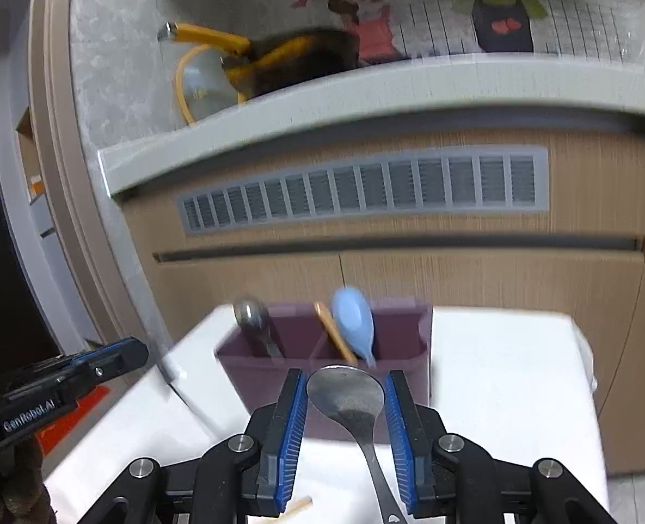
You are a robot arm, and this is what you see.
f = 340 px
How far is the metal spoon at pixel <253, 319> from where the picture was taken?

Close to 31.9 centimeters.

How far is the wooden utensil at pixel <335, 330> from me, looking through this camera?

29.6 centimeters, roughly.

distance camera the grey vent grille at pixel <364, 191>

I'd say 42.7 centimeters.

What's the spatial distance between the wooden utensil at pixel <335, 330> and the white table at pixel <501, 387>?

Approximately 18.3 centimeters.

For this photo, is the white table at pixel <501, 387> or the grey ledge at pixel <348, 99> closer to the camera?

The white table, by the look of it.

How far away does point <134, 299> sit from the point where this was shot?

The camera is 68.4 centimeters from point <134, 299>.

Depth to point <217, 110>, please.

87.5 centimeters.

